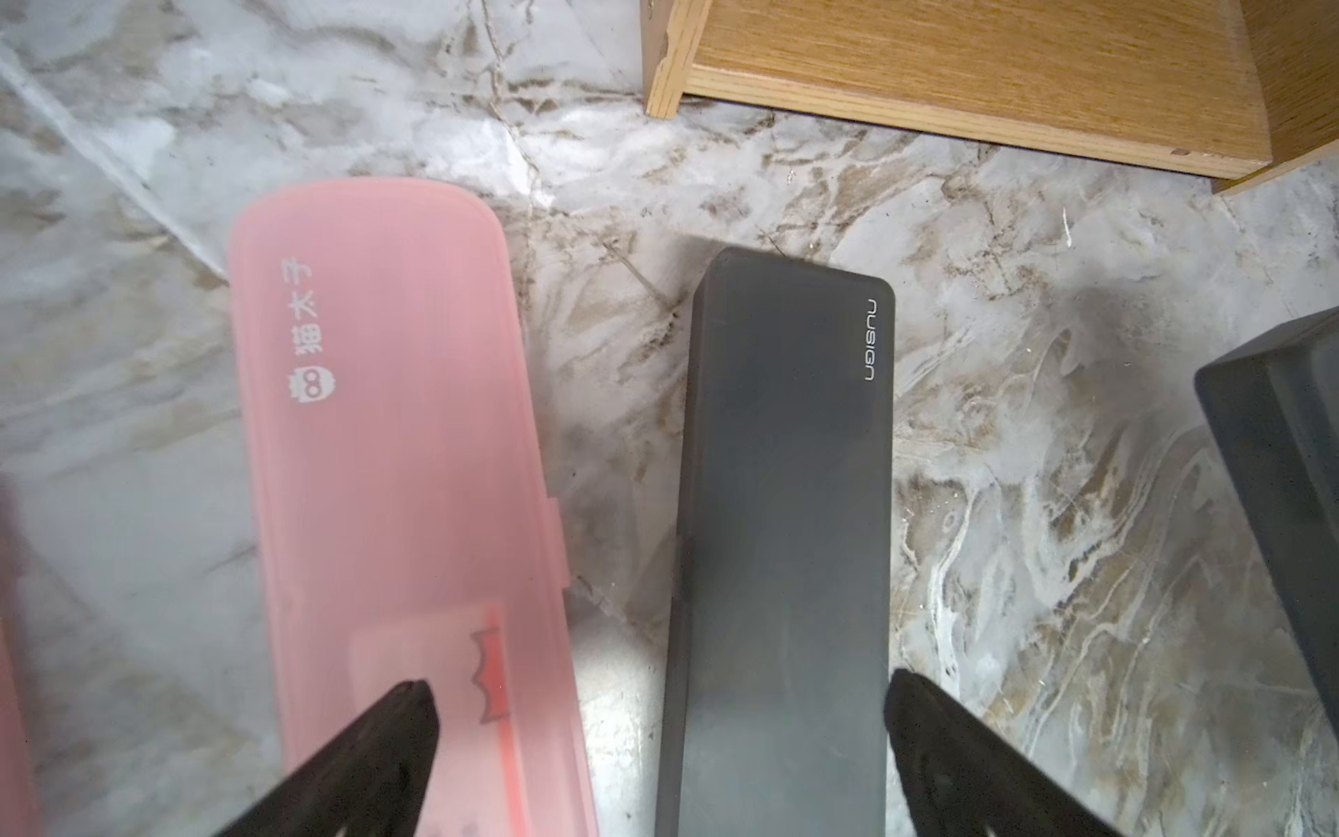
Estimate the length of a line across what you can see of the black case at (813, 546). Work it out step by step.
Physical size ≈ 7.0 cm
Edge pixels: (677, 542), (889, 549)
Size in pixels = √((889 - 677)² + (549 - 542)²) = 212 px
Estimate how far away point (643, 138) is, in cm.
17.6
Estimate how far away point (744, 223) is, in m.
0.182
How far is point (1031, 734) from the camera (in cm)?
18.9
